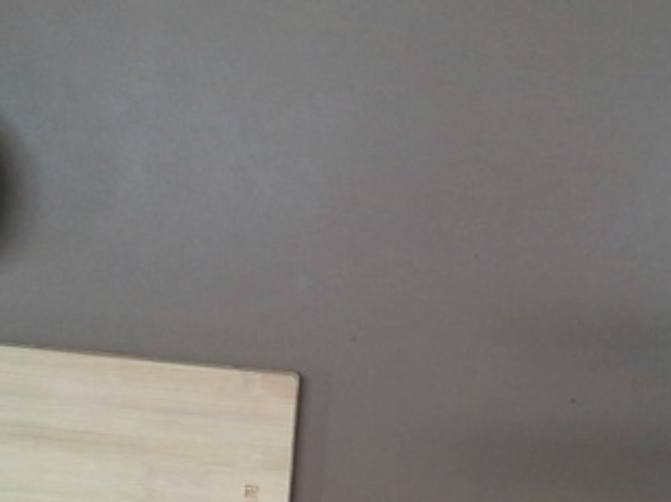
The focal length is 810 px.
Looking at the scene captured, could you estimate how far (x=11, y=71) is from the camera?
1.958 ft

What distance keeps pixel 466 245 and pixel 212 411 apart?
21.7 centimetres

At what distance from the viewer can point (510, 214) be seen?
57.0 centimetres

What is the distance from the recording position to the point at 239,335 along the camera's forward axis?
588 millimetres

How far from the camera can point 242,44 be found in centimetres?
58.2

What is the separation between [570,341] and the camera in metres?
0.57

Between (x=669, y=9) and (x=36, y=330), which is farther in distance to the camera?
(x=36, y=330)

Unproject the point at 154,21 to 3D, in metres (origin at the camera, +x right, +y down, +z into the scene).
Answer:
(-0.121, -0.154, 0.587)

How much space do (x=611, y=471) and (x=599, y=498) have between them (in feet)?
0.07

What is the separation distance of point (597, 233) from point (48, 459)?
0.43m

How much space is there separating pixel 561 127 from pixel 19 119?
0.38 meters

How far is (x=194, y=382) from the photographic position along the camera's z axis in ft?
1.90

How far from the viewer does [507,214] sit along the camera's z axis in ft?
1.87

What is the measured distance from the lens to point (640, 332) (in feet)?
1.85

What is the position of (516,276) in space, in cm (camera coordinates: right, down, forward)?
(13.0, 1.9, 57.1)

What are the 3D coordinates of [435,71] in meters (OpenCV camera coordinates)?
(0.070, -0.122, 0.571)

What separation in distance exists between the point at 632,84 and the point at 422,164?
0.513ft

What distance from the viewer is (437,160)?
0.57 m

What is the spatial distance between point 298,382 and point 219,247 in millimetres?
111

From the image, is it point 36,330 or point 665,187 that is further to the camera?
point 36,330
